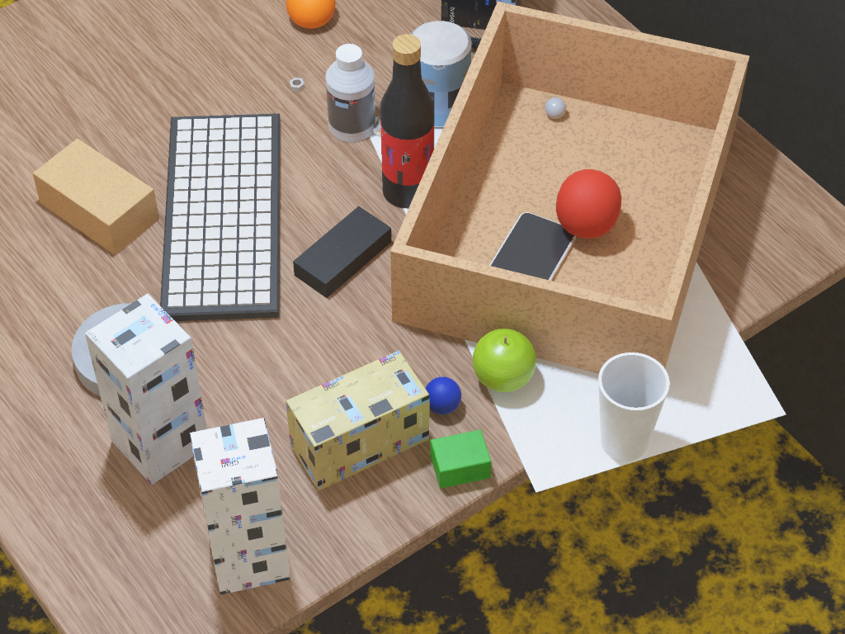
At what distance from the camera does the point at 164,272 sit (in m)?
1.988

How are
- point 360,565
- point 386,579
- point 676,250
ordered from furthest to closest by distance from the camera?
point 386,579 > point 676,250 > point 360,565

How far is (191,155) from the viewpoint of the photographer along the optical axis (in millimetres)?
2095

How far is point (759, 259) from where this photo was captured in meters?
2.016

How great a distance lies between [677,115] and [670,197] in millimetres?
123

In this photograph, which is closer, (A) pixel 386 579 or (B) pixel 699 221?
(B) pixel 699 221

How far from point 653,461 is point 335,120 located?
885 mm

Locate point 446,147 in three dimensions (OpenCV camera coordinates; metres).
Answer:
(0.026, -0.186, 1.957)

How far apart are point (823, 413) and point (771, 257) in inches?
26.84

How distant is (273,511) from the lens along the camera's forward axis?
65.36 inches

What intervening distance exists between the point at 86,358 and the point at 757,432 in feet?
4.014

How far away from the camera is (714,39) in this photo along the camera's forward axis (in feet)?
7.904

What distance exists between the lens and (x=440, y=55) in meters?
2.058

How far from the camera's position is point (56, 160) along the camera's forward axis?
2.038m

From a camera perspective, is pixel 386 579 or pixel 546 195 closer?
pixel 546 195

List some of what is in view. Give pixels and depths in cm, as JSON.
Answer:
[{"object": "nut", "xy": [295, 82], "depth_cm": 218.3}]

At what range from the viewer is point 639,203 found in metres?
2.062

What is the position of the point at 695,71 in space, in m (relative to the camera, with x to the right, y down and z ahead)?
(0.316, -0.284, 2.070)
